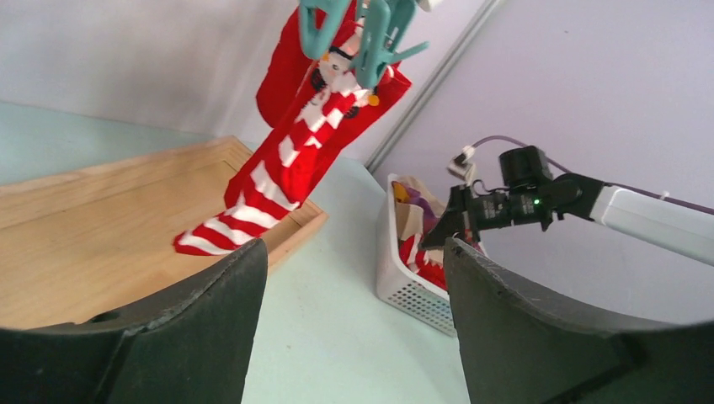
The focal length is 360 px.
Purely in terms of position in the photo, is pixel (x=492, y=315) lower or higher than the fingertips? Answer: lower
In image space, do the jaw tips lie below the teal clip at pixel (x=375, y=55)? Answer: yes
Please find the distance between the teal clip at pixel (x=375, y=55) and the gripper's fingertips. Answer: approximately 0.158 meters
